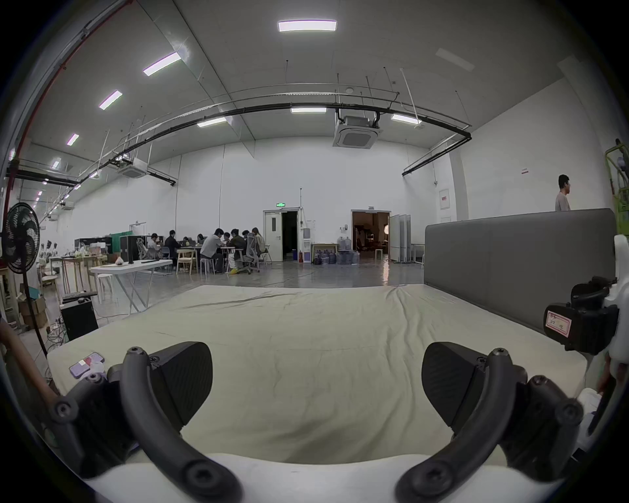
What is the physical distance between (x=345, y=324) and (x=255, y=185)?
24.428ft

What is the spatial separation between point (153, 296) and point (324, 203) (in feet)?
21.03

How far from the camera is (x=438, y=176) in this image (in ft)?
22.75

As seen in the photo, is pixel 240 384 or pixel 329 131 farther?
pixel 329 131

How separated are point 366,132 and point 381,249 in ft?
17.92

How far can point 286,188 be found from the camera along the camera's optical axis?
714.8 cm

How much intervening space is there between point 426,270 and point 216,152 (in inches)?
352.96

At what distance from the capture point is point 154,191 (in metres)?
6.79

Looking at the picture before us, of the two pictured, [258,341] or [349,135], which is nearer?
[258,341]

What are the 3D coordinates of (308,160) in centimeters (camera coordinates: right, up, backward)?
(-25.0, 377.6, -709.5)

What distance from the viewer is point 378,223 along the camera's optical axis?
797.0cm

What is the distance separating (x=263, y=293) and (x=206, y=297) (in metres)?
0.41

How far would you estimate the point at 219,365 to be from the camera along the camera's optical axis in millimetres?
462

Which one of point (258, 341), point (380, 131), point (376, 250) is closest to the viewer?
point (258, 341)

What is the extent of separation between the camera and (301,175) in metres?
7.13

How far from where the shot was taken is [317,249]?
6968mm

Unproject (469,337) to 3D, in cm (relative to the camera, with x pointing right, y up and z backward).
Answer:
(61.7, -34.1, -52.0)

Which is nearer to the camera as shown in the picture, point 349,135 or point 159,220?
point 349,135

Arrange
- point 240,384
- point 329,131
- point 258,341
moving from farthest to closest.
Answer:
point 329,131
point 258,341
point 240,384

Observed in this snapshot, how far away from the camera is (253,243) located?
491.0 centimetres

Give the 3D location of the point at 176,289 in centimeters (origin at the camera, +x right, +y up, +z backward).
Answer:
(-266.5, -72.6, -289.9)

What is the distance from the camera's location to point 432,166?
7.22 meters

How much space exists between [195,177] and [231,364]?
9.01m
